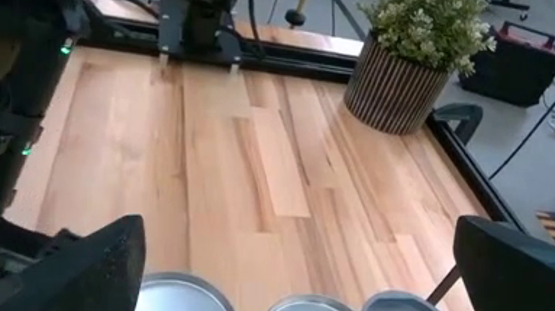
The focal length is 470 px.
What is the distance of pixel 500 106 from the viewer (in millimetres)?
3015

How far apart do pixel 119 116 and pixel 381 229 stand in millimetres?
339

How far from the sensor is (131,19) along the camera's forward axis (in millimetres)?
735

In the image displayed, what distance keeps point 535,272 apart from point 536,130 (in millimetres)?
3178

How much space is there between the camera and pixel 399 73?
64.4cm

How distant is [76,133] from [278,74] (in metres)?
0.346

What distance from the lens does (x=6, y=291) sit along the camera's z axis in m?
0.068

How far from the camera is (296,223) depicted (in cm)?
50.9

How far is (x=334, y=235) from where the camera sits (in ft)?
1.678

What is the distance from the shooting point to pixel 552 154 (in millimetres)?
2694

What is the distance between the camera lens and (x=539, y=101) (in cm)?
320.9

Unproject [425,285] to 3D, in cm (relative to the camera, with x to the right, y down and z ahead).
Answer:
(15.2, 13.5, 49.0)

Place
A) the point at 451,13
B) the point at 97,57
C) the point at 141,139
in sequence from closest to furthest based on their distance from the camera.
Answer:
the point at 141,139, the point at 451,13, the point at 97,57

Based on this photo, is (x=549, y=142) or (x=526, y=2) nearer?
(x=549, y=142)

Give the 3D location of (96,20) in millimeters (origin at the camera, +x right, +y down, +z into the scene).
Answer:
(-262, -195, 669)

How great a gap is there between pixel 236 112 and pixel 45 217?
0.293 metres

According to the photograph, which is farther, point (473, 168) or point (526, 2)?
point (526, 2)

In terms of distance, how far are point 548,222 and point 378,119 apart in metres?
1.828

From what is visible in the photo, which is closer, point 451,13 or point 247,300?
point 247,300

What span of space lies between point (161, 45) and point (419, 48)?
36.0 cm

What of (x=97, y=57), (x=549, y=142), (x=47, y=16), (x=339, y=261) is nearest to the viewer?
(x=47, y=16)

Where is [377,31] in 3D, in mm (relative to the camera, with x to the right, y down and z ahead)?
(136, -170, 645)

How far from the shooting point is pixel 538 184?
238.5 cm
